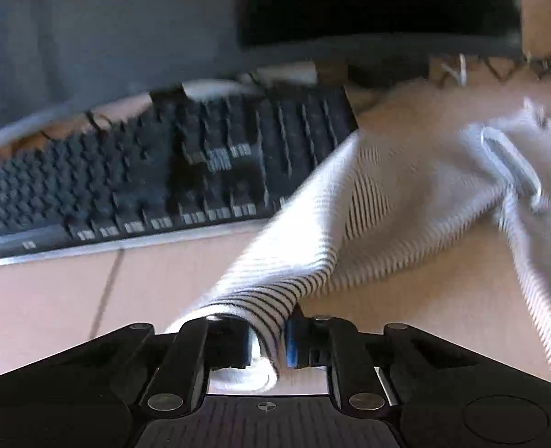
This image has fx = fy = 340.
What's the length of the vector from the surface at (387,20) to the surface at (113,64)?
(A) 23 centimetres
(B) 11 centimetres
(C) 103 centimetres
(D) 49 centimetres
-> A
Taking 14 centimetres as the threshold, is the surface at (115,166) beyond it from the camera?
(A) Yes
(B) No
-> A
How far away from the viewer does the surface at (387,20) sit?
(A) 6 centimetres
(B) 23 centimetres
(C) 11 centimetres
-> B
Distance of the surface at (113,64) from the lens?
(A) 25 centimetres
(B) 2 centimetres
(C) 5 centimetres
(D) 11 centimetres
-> A
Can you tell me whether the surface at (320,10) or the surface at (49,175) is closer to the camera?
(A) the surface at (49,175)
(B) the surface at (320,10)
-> B
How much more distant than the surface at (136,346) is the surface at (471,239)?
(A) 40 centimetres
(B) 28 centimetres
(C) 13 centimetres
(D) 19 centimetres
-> C
